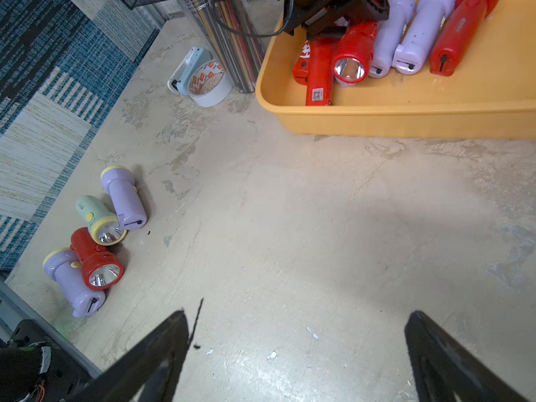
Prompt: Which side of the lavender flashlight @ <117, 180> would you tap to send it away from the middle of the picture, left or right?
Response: Right.

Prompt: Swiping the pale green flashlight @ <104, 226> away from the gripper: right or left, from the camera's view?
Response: Left.

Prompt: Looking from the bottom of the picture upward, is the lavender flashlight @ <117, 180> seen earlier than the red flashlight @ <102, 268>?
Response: No.

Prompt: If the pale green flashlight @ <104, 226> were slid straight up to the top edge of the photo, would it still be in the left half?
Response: Yes.

